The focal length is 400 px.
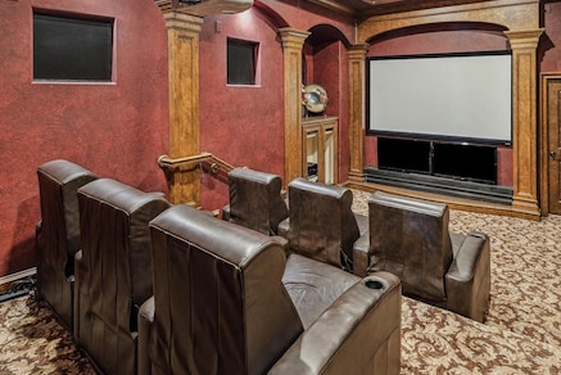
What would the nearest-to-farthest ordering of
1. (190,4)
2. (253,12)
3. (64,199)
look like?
(64,199) < (190,4) < (253,12)

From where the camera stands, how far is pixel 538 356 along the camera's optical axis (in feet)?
6.84

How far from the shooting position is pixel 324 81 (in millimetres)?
6843

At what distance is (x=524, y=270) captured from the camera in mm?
3665

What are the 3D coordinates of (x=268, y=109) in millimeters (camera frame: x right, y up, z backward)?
(-138, 1011, -5173)

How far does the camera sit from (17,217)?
3.18 meters

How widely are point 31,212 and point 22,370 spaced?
4.56ft

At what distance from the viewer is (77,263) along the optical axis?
7.11ft

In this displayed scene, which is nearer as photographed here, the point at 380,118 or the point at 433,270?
the point at 433,270

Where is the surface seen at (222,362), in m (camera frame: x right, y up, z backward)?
(-0.17, -0.52, -1.26)

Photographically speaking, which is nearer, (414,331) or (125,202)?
(125,202)

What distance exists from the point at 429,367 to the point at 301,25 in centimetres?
456

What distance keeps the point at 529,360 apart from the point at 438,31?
17.0 feet

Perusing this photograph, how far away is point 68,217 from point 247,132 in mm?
2833

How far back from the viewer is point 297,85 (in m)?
5.44

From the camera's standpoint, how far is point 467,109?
228 inches

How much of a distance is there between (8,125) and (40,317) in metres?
1.38

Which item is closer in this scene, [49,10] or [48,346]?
[48,346]

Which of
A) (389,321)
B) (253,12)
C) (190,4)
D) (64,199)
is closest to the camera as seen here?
(389,321)

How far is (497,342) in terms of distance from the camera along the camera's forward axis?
2.21 meters

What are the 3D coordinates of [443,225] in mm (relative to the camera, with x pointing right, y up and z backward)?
(1009, -230, -2449)

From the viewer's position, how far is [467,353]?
7.01ft

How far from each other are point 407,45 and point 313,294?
212 inches
